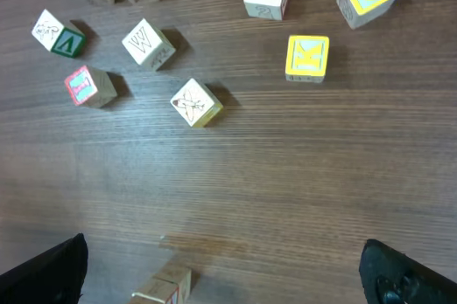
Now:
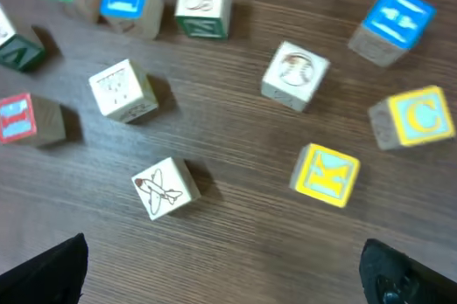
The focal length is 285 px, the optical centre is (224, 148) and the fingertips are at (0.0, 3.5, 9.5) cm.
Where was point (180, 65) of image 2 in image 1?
[183, 14]
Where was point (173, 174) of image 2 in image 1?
[197, 89]
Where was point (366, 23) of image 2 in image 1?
out of view
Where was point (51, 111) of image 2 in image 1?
[102, 76]
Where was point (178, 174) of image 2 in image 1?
[201, 88]
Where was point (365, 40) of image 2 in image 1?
out of view
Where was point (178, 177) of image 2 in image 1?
[201, 90]
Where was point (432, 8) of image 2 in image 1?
out of view
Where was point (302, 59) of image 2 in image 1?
out of view
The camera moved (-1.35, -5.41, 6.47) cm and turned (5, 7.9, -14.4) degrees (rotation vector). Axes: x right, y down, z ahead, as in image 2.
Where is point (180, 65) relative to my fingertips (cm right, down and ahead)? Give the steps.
Match in image 1: (183, 14)
Lens distortion: small
Without the rotation = (183, 14) rotated by (-5, -7.9, 14.4) degrees = (176, 30)
Shift in y = 30 - 65 = -35 px
Pixels from centre = 30 - 148 = -118 px
Depth = (focal length · move down - pixels from centre · move ahead) / shift = (285 · (-5.41) - (-118) · 6.47) / (-35) = (-1541.85 - (-763.46)) / (-35) = -778.39 / (-35) = 22.2 cm
Right of the camera = (x - centre x) · depth / focal length = (180 - 224) · 22.2 / 285 = -3.4 cm
Down from the camera = (y - centre y) · depth / focal length = (65 - 148) · 22.2 / 285 = -6.5 cm
From the fingertips = (right, down, depth) - fingertips = (-3.4, -6.5, 22.2) - (0.0, 3.5, 9.5) = (-3.4, -10.0, 12.7) cm
Is that point where the fingertips would close? no
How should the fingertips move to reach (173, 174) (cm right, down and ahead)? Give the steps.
Match in image 1: (197, 89)
Lens distortion: small
Without the rotation = (197, 89) rotated by (-5, -7.9, 14.4) degrees = (170, 104)
Shift in y = 104 - 174 = -70 px
Pixels from centre = 104 - 148 = -44 px
Depth = (focal length · move down - pixels from centre · move ahead) / shift = (285 · (-5.41) - (-44) · 6.47) / (-70) = (-1541.85 - (-284.68)) / (-70) = -1257.17 / (-70) = 18.0 cm
Right of the camera = (x - centre x) · depth / focal length = (173 - 224) · 18.0 / 285 = -3.2 cm
Down from the camera = (y - centre y) · depth / focal length = (174 - 148) · 18.0 / 285 = 1.6 cm
From the fingertips = (right, down, depth) - fingertips = (-3.2, 1.6, 18.0) - (0.0, 3.5, 9.5) = (-3.2, -1.9, 8.5) cm
Is that point where the fingertips would close? no
